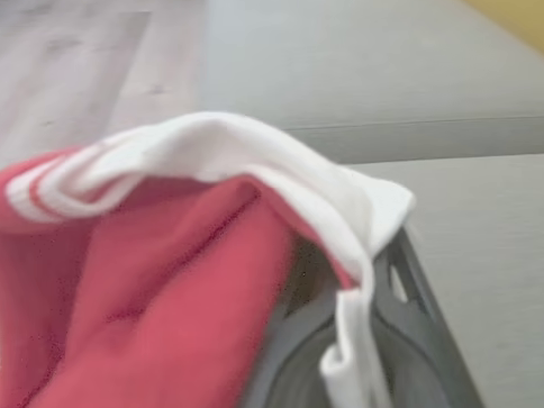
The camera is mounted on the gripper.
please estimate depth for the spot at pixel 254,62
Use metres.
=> Approximately 0.778 metres.
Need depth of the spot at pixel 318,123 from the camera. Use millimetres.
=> Approximately 659 millimetres.
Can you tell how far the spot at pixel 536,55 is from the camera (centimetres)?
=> Approximately 84.1 centimetres.
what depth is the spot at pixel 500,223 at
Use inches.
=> Approximately 15.5 inches.
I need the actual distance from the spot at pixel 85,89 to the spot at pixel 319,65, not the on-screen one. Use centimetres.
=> Approximately 109.9 centimetres.
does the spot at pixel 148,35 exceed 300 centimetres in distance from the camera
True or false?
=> False.
